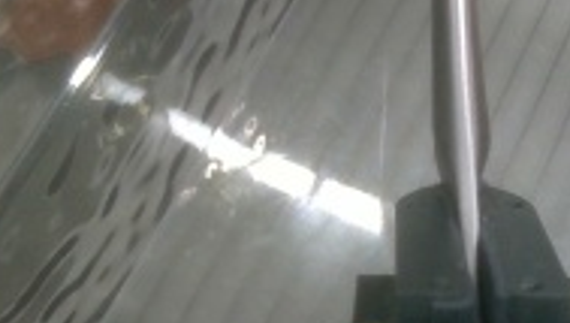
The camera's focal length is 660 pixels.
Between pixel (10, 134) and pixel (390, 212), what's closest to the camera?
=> pixel (10, 134)
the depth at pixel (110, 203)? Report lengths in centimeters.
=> 15.6
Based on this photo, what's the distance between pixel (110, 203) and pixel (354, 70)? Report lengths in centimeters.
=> 8.2
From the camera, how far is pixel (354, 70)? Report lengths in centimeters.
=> 19.9
